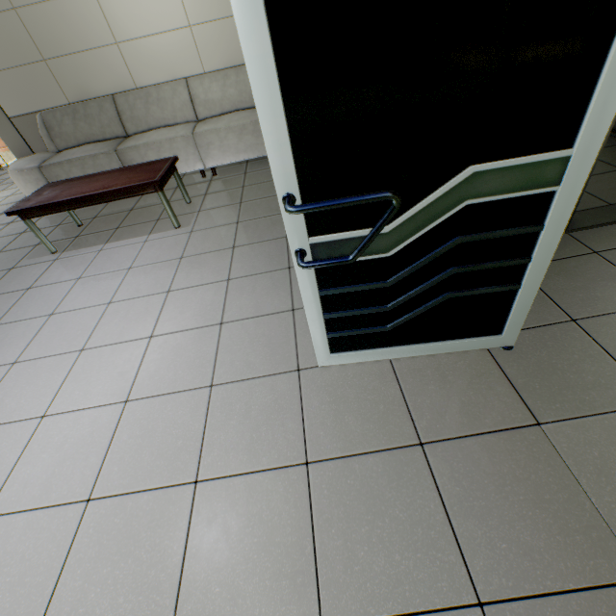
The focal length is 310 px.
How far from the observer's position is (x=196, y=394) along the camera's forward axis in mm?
1713

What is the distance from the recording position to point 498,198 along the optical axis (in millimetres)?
1063

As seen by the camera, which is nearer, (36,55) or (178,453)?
(178,453)

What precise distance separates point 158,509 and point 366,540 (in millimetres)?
869

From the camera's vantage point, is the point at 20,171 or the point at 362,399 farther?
the point at 20,171

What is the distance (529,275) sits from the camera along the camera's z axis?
1283 mm

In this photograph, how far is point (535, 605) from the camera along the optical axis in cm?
93

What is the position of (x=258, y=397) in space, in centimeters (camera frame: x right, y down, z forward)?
(-26, 47, 163)

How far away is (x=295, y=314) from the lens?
2.05 meters

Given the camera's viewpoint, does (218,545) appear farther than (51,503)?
No

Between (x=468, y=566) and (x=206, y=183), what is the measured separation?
4611 millimetres

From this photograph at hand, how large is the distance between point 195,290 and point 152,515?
1552 millimetres

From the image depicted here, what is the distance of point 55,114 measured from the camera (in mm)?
4355

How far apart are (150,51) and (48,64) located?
4.51 feet

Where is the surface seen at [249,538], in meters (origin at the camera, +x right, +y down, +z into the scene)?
(-0.22, 0.88, 1.18)

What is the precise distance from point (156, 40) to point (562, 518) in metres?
5.95

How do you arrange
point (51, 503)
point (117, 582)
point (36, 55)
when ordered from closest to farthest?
point (117, 582)
point (51, 503)
point (36, 55)

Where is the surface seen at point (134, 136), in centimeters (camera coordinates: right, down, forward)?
(-245, -242, 434)

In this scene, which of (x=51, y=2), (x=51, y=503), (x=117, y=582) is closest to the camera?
(x=117, y=582)

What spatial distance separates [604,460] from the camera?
1.17m

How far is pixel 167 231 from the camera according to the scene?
3348mm

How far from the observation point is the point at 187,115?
14.5 ft

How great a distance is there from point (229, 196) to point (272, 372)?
9.16 feet
